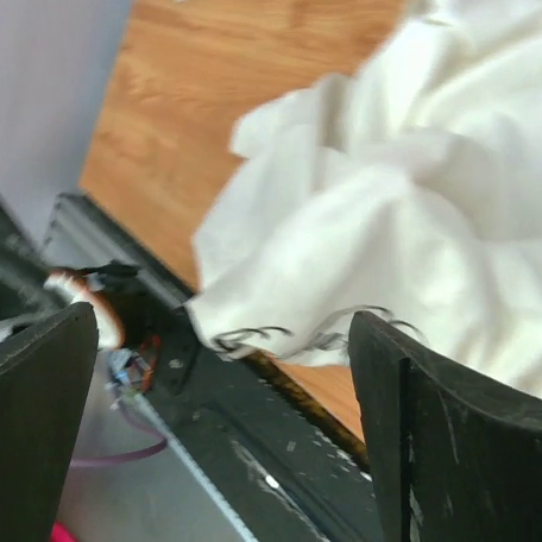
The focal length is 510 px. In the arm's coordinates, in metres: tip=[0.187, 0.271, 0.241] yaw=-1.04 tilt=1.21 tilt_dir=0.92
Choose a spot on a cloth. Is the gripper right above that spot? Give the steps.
Cloth: at (524, 149)
Going straight down, the gripper lands at: (458, 326)
Error right in the picture ≈ 0.021 m
Error up in the picture ≈ 0.107 m
Picture right, in the arm's axes = (cos(yaw), sin(yaw)) = (cos(-1.04), sin(-1.04)) = (0.506, -0.862)
Picture up, in the arm's axes = (-sin(yaw), cos(yaw)) = (0.862, 0.506)
Move = error right * picture right + error up * picture up = 0.021 * (0.506, -0.862) + 0.107 * (0.862, 0.506) = (0.103, 0.036) m
New position = tip + move = (0.187, 0.271) + (0.103, 0.036) = (0.290, 0.307) m
Distance to move = sqrt(0.103^2 + 0.036^2) = 0.109 m
Lined up (within 0.02 m)? 0.109 >= 0.02, so no
